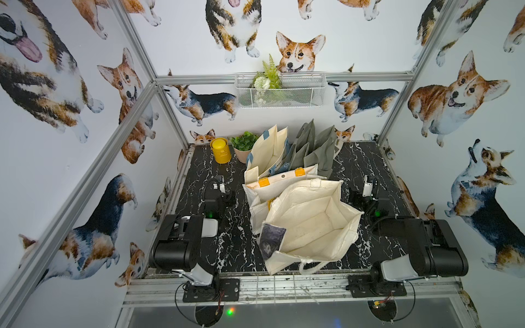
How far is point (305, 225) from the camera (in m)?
0.90
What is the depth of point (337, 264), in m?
0.81
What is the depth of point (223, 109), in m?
1.10
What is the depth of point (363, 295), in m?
0.74
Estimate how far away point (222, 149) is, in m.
1.08
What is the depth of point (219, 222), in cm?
72.5
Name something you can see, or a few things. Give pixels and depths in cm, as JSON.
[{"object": "cream canvas bag with photo", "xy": [311, 225], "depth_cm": 91.0}, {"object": "grey-green canvas bag", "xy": [320, 148], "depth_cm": 82.1}, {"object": "cream bag with blue print", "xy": [270, 150], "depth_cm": 109.4}, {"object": "fern and white flower", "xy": [271, 79], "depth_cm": 83.6}, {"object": "yellow cylindrical canister", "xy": [219, 146], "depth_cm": 107.0}, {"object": "aluminium frame rail structure", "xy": [300, 289], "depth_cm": 76.5}]
